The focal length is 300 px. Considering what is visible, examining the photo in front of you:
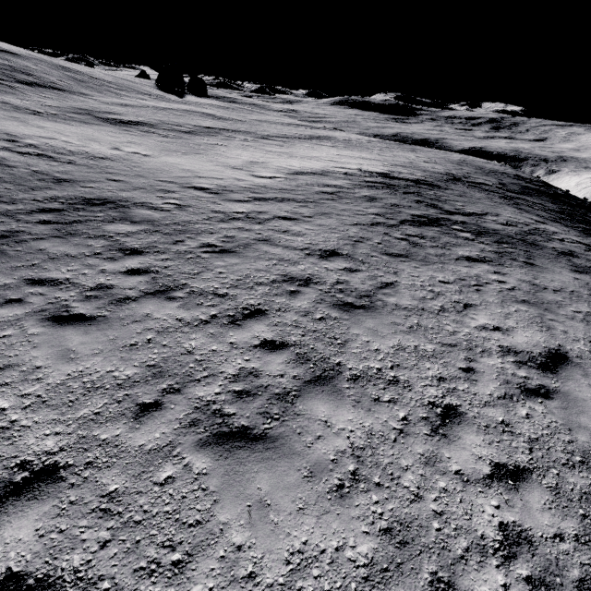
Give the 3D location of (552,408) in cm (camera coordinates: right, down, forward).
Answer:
(468, 206, 538)

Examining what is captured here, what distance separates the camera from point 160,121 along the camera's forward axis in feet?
97.4

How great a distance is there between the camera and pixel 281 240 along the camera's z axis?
9.93 metres

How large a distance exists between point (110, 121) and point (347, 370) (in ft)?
100

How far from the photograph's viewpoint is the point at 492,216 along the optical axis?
17.9 m

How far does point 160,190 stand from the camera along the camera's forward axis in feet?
41.3

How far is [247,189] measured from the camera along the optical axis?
567 inches

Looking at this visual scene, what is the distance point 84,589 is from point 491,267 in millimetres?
12782

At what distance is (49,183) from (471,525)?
15784mm

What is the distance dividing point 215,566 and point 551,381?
6.77 meters

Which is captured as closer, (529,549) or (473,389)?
(529,549)

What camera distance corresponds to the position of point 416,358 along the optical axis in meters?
6.00

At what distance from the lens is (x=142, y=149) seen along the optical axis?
18906 millimetres

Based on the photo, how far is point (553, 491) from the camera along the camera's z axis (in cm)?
409

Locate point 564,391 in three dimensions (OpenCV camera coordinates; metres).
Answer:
(5.28, 1.89, 5.80)

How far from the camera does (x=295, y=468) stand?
12.8ft

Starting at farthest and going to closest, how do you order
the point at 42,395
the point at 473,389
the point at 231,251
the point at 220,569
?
1. the point at 231,251
2. the point at 473,389
3. the point at 42,395
4. the point at 220,569

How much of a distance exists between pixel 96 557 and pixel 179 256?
6552mm

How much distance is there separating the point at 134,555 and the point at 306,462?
2076mm

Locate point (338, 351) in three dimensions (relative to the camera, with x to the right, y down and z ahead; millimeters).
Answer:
(853, 1109, 5867)

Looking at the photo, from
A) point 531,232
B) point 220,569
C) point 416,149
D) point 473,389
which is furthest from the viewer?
point 416,149

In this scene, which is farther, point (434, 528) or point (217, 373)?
point (217, 373)

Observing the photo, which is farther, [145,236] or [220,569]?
[145,236]
